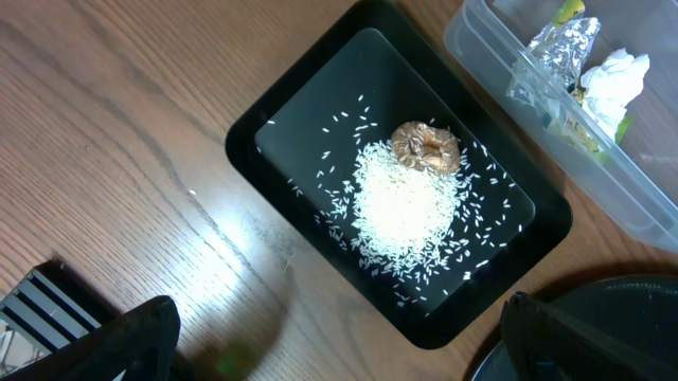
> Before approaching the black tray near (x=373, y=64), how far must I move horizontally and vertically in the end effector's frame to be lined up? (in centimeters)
right by 2.9 cm, up by 3.8 cm
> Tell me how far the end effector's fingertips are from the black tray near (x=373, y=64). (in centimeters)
about 26.9 cm
